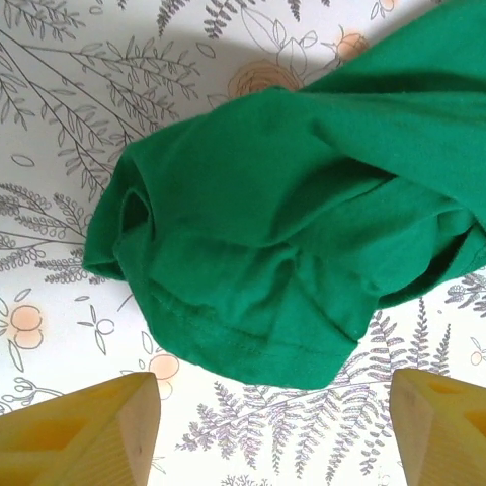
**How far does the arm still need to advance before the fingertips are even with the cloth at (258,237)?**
About 6.6 centimetres

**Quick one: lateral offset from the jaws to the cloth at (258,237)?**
Left: 0.5 centimetres

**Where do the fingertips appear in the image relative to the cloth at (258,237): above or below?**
Below

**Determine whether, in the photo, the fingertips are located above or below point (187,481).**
Above

